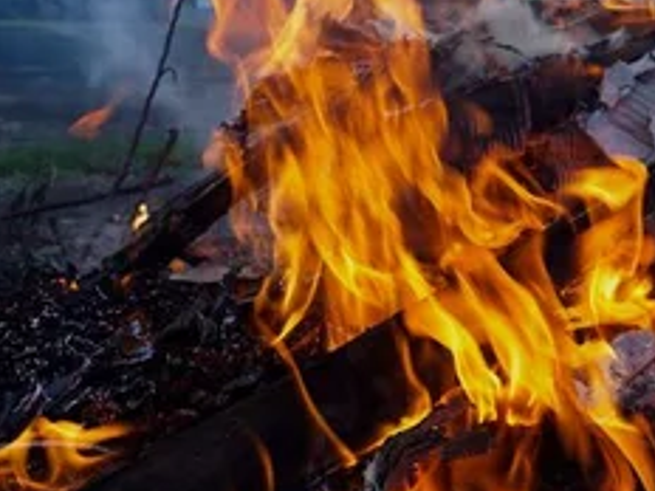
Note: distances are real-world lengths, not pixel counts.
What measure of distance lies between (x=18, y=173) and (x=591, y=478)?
883 cm

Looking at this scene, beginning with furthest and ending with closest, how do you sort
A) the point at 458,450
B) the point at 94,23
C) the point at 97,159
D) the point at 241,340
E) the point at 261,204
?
the point at 94,23
the point at 97,159
the point at 261,204
the point at 241,340
the point at 458,450

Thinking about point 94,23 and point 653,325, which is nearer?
point 653,325

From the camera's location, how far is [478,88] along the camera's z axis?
409cm

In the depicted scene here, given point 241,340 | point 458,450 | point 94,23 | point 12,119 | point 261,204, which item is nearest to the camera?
point 458,450

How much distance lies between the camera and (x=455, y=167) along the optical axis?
4050 mm

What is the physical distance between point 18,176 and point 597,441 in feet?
28.4

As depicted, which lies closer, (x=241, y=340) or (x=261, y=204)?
(x=241, y=340)

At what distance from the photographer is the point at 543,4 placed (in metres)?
4.87

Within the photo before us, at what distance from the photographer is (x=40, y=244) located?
655cm

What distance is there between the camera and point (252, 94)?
457cm

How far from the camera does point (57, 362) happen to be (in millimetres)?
3831

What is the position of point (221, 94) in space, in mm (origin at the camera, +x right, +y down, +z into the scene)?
(-1520, -2196, 17181)

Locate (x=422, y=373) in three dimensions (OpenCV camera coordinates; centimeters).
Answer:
(27, 36, 331)

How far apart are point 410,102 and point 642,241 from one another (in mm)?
1050

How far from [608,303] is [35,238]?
3871 mm

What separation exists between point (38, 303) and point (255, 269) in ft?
2.48

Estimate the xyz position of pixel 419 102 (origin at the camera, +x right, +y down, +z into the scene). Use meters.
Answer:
(0.33, -0.51, 4.17)

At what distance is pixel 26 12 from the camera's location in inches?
1719

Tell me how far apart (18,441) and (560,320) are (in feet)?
5.05

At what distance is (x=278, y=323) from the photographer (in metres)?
3.74

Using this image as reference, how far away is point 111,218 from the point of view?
8544mm

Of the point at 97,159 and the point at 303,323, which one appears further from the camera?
the point at 97,159
